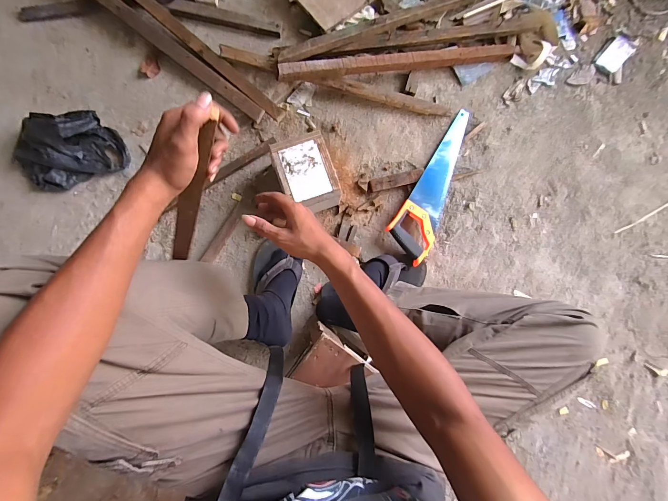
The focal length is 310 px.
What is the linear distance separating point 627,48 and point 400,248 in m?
0.886

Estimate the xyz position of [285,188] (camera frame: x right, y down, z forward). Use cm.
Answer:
(-10.6, -13.6, 68.2)

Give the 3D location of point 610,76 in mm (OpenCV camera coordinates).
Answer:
(785, -494, 882)

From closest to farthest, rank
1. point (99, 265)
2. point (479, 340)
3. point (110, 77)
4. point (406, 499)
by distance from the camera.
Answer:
point (99, 265) < point (406, 499) < point (479, 340) < point (110, 77)

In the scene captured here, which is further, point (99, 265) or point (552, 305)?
point (552, 305)

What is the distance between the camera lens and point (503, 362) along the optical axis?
0.462 meters

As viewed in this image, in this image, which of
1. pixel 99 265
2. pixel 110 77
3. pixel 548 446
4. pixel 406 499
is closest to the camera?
pixel 99 265

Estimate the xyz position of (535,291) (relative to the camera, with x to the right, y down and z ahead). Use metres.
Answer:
(0.539, 0.109, 0.831)

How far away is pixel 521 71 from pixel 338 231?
685mm

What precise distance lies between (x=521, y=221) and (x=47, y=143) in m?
1.120

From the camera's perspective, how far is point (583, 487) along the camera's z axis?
0.798 metres

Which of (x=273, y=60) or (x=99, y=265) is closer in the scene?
(x=99, y=265)

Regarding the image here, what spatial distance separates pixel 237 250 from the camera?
2.489ft

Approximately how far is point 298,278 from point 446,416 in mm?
443

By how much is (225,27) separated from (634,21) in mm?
1149

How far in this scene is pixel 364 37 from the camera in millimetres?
775

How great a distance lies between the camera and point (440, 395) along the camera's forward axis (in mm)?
334

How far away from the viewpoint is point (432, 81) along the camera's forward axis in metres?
0.838

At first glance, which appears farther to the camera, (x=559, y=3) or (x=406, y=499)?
(x=559, y=3)

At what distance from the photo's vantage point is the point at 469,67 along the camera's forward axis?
84.7 centimetres

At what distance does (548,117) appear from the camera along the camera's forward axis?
86.0cm

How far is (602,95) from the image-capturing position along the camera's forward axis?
0.884 meters

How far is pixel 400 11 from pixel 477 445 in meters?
0.931
